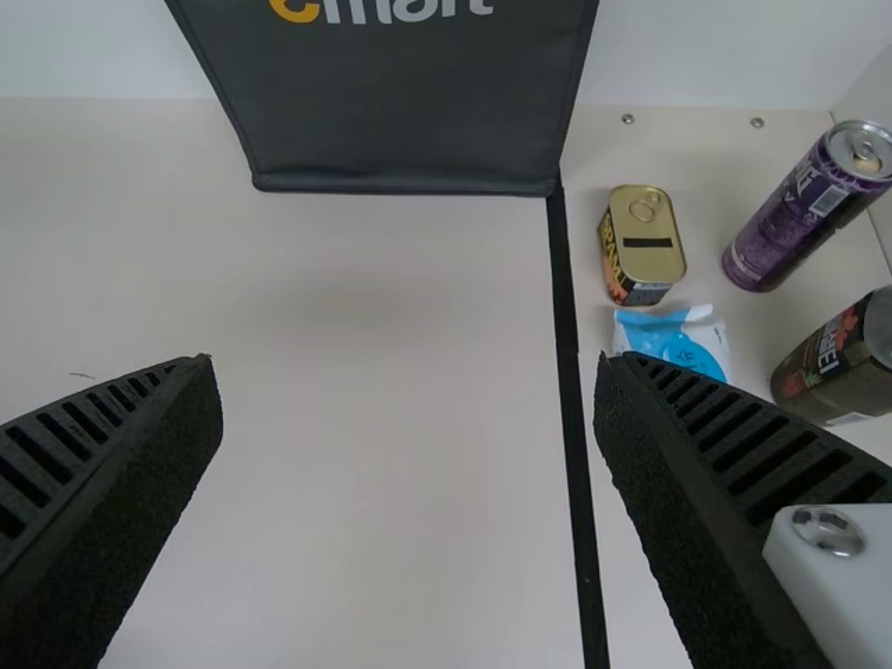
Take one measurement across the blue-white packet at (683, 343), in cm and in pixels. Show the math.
Physical span ≈ 8.4 cm
Endpoints: (613, 343), (726, 343)
Span in pixels = 726 - 613 = 113 px
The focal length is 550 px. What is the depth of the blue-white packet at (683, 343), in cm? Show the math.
Distance = focal length · physical span / span in pixels = 550 · 8.4 / 113 = 40.9 cm
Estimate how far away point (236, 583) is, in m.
0.393
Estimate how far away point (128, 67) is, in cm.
55.6
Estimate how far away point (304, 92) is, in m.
0.439
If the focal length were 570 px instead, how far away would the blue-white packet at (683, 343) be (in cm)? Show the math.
Distance = focal length · physical span / span in pixels = 570 · 8.4 / 113 = 42.4 cm
